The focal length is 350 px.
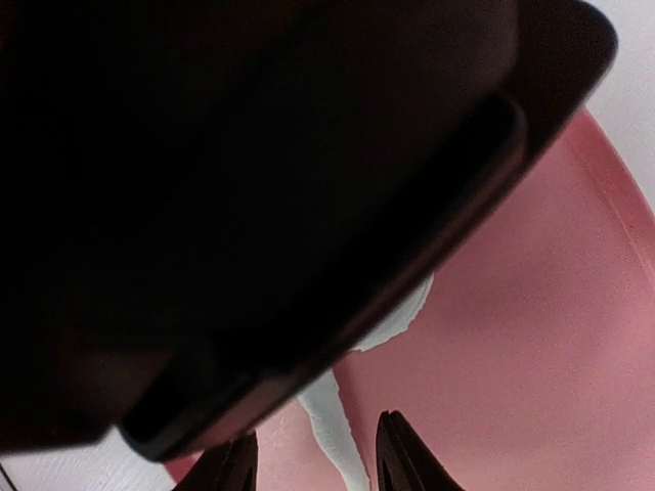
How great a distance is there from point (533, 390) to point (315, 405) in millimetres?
81

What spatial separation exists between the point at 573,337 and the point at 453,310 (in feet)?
0.164

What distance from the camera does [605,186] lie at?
0.104m

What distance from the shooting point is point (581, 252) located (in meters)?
0.106

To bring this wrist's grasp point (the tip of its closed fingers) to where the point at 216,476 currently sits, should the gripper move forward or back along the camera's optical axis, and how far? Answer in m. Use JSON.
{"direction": "back", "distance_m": 0.029}

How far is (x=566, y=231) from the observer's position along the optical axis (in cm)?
10.7

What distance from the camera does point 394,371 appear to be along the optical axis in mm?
117

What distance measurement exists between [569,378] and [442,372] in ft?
0.171

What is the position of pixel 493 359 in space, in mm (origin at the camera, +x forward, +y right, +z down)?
(110, 61, 40)

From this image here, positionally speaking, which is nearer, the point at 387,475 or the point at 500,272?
the point at 387,475

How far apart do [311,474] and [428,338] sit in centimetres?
7.1

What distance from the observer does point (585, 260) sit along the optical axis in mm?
105

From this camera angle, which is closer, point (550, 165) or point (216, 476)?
point (216, 476)

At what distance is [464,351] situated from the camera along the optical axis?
0.370ft

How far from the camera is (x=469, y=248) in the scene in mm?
115

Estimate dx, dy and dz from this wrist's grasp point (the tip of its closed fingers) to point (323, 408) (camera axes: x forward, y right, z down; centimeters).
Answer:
(2.3, -0.1, 0.7)

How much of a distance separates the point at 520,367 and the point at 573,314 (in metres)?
0.028

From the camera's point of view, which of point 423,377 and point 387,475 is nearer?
point 387,475

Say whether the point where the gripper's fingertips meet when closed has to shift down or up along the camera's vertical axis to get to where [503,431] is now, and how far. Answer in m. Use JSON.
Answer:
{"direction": "down", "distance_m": 0.018}

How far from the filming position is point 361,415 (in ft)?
0.386

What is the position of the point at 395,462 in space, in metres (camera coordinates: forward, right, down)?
(0.076, 0.019, 0.055)

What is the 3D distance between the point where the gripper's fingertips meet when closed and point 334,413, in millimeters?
25

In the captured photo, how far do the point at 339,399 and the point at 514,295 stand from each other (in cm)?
7.2

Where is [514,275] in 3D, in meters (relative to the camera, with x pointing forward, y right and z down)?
(0.111, 0.068, 0.010)

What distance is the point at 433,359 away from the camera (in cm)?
11.5
